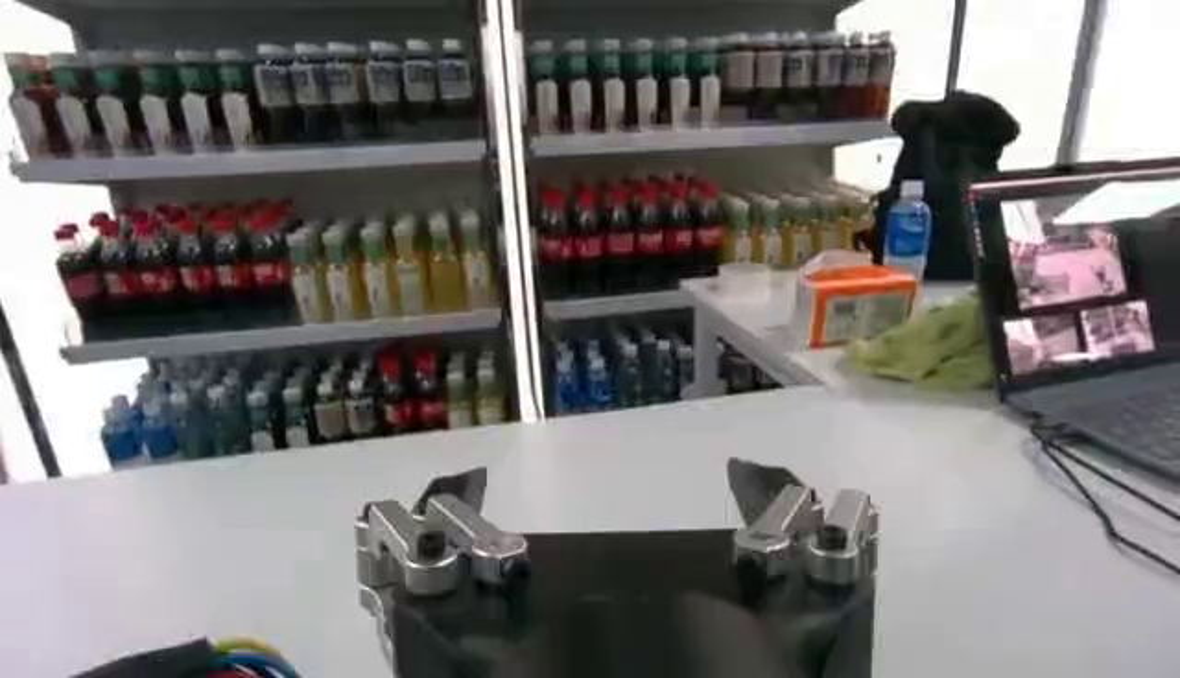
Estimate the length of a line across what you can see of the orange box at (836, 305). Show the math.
True size ≈ 15.9 cm
Endpoints: (796, 304), (912, 308)
Size in pixels = sqrt((912 - 796)^2 + (308 - 304)^2) = 116 px
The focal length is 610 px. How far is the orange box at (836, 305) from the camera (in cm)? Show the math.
Distance from the camera = focal length * true size / size in pixels = 610 * 15.9 / 116 = 83.6 cm
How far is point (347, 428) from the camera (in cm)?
138.8
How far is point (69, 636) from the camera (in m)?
0.384
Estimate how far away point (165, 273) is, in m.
1.238
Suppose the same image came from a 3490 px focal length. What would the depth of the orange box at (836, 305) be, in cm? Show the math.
Distance from the camera = focal length * true size / size in pixels = 3490 * 15.9 / 116 = 478.4 cm
